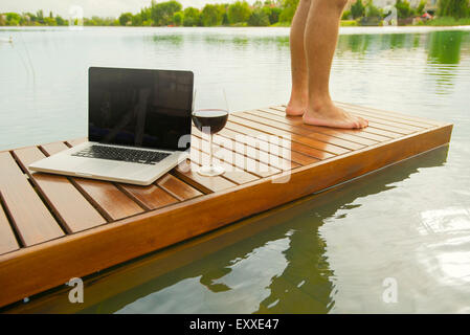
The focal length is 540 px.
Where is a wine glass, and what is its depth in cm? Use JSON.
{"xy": [210, 120], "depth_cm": 138.3}
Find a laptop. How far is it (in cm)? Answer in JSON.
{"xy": [130, 126], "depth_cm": 158.2}
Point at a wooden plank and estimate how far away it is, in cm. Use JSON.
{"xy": [361, 131], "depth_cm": 198.8}
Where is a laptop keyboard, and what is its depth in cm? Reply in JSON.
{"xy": [121, 154], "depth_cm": 154.2}
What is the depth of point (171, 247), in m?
1.43
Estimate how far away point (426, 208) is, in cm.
163.0
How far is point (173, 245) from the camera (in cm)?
143.2
